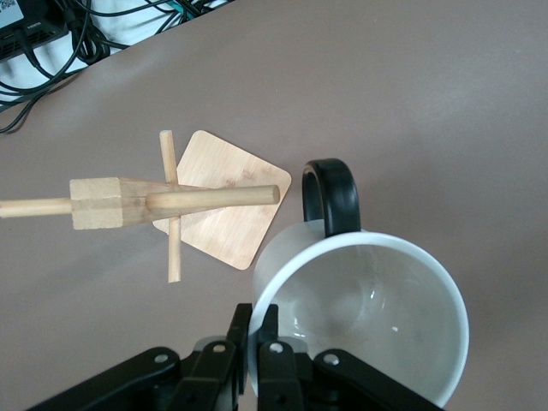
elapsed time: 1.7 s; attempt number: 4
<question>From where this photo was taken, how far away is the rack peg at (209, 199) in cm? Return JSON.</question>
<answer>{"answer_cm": 20}</answer>
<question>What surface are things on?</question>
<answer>They are on a plain, smooth greyish-brown surface.</answer>
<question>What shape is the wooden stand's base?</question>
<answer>Square with rounded corners</answer>
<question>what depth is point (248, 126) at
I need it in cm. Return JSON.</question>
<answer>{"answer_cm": 50}</answer>
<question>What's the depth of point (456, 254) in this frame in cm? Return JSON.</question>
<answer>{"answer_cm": 50}</answer>
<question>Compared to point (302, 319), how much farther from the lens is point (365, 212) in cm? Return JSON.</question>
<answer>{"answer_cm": 27}</answer>
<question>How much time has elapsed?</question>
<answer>The elapsed time is 1.7 s.</answer>
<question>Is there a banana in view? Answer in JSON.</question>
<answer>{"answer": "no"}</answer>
